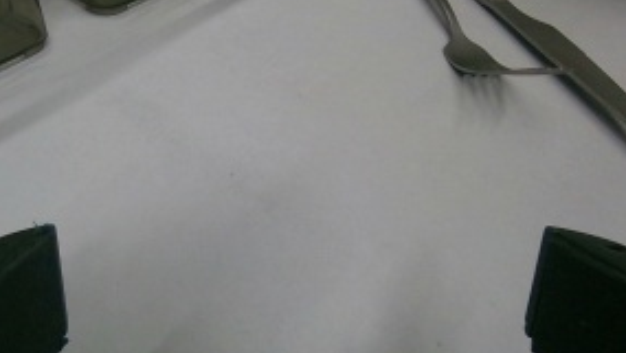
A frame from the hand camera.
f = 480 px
Q: I want to know how far the spot at pixel (460, 130) is from the fork at (455, 47). (Unit: inches)
A: 2.2 in
Q: Farther one, the fork at (455, 47) or the spot at pixel (519, 272)?
A: the fork at (455, 47)
Q: Tell me how far into the scene the spot at pixel (247, 244) sits, measured from the camera. (Unit: inches)
A: 5.6 in
Q: What distance separates the spot at pixel (141, 218) from the camera? (Unit: inches)
A: 5.6 in
Q: Work out how much farther the spot at pixel (222, 18) lies from the camera than the spot at pixel (238, 255) does. (Unit: inches)
A: 3.2 in
Q: What's the distance between the spot at pixel (222, 18) and the spot at pixel (247, 244)? (Unit: inches)
A: 4.8 in
